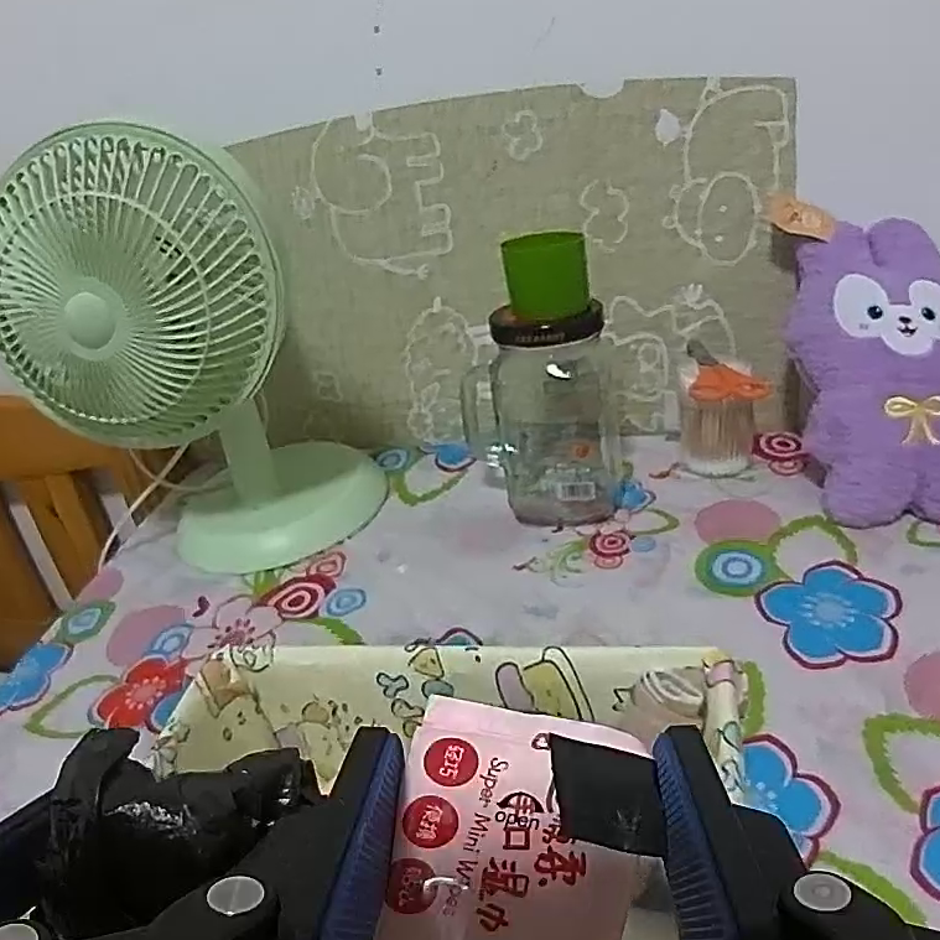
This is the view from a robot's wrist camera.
Is the x-value of the green lid larger than that of the purple plush toy in the image?
No.
Would pulling the green lid toward the green desk fan mean dragging it to the right in the image?
No.
When the green desk fan is pulled away from the purple plush toy, which side of the green desk fan goes last, left or right?
Right.
